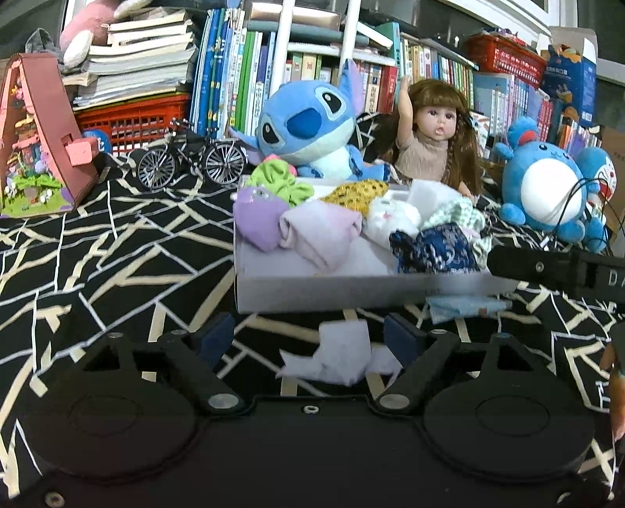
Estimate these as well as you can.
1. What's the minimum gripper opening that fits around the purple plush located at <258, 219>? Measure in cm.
Something like 4.3 cm.
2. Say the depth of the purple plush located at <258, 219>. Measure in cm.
It's roughly 25.5 cm from the lens.
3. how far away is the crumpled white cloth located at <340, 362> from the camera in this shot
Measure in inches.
Its depth is about 7.1 in.
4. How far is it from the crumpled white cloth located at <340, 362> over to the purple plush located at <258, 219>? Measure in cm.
Looks like 14.1 cm.
